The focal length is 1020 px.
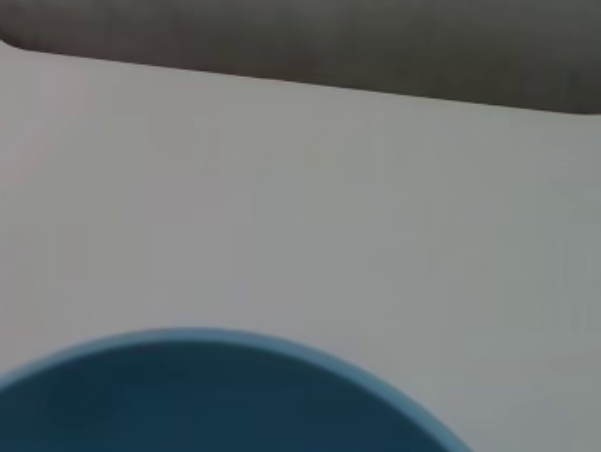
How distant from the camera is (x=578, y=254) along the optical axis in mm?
432

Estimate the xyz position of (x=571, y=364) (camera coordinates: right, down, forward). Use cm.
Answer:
(10.3, 5.3, 39.4)

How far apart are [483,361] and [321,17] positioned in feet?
0.742

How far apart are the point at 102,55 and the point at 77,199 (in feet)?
0.510

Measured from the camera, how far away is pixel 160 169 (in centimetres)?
49.4

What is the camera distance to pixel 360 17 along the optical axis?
536mm

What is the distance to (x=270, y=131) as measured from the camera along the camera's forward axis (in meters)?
0.507

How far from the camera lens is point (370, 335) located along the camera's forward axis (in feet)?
1.348

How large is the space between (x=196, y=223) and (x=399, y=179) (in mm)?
96

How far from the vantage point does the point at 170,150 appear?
0.505 m

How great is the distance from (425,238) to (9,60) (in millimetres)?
270

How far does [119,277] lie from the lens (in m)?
0.444

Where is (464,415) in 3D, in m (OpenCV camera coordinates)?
(0.061, 0.070, 0.382)

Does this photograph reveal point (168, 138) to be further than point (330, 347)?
Yes

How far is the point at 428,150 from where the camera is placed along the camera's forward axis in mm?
487

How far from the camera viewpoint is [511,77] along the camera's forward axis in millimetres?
537

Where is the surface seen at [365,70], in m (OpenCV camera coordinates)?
(0.036, -0.085, 0.561)

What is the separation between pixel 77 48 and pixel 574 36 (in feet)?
0.948

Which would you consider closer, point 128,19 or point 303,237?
point 303,237

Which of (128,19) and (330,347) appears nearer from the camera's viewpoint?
(330,347)

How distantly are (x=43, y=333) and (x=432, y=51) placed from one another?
0.818ft
